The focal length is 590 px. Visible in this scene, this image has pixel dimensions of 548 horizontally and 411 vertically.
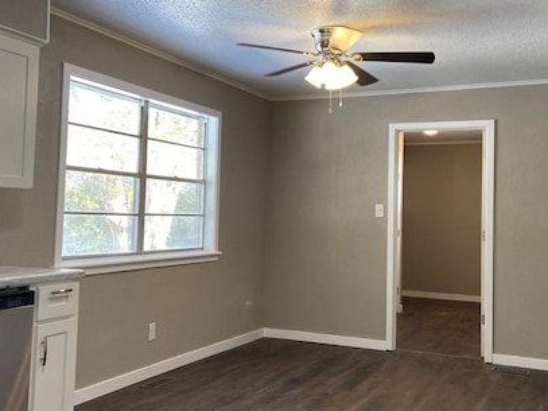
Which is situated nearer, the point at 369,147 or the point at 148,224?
the point at 148,224

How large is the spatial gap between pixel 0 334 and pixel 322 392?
233 centimetres

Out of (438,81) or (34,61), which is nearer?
(34,61)

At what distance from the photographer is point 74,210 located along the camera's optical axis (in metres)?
3.87

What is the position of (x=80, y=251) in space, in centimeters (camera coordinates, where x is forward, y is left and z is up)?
(393, 128, -30)

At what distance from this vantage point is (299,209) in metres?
5.96

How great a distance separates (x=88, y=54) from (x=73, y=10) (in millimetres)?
337

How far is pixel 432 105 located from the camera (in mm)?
5407

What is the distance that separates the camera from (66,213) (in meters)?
3.81

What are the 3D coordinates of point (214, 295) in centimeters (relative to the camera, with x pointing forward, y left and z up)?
(521, 52, -79)

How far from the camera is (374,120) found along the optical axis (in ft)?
18.5

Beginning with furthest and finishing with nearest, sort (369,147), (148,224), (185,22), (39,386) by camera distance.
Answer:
1. (369,147)
2. (148,224)
3. (185,22)
4. (39,386)

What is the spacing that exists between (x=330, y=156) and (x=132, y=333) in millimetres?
2644

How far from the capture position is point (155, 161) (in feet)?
15.1

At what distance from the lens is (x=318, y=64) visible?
143 inches

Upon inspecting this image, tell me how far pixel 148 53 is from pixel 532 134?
10.7 ft

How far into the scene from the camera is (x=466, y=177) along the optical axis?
8.75m

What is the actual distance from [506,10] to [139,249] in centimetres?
296

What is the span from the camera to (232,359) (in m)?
5.04

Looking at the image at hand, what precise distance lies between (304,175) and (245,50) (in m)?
1.93

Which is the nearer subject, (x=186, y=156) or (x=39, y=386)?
(x=39, y=386)

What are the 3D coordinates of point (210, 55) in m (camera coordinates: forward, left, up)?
(4.49, 0.48, 1.15)

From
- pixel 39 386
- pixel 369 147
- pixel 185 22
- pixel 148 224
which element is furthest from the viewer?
pixel 369 147
